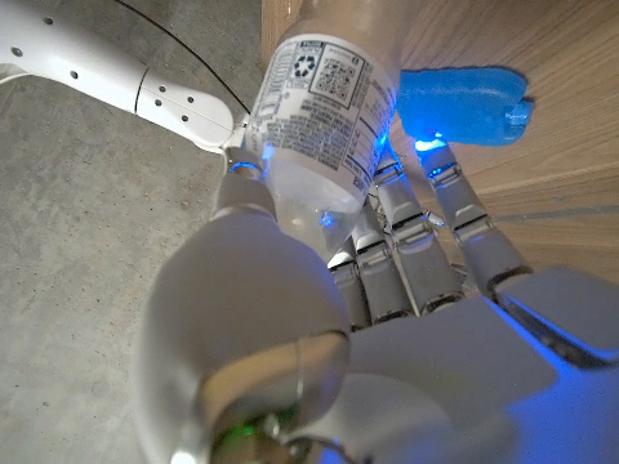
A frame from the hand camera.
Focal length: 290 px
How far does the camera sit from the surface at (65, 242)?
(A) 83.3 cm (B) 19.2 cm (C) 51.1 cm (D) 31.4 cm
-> (A) 83.3 cm
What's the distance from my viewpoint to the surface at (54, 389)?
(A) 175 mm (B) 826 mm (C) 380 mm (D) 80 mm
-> (B) 826 mm
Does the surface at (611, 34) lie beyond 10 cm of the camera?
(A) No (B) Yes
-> (B) Yes
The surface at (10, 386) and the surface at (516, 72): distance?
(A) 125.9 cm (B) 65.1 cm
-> (A) 125.9 cm
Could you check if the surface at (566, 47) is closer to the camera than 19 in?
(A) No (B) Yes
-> (B) Yes
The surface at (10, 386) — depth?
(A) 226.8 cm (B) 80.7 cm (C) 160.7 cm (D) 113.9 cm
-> (B) 80.7 cm
